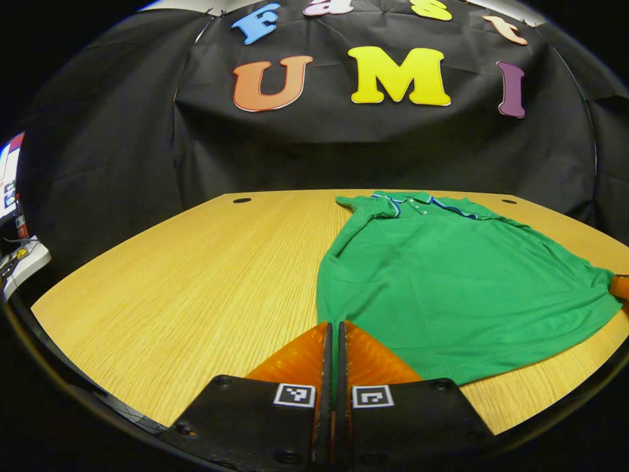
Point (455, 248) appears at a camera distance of 0.234 metres.
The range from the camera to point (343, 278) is 0.206 metres.
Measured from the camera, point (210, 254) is 0.268 metres away.
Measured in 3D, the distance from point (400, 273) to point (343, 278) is 0.061 metres.
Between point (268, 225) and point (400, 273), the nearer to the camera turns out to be point (400, 273).
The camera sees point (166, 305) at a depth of 0.169 metres.
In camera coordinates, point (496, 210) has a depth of 0.359 metres.
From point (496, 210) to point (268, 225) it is 0.511 metres.
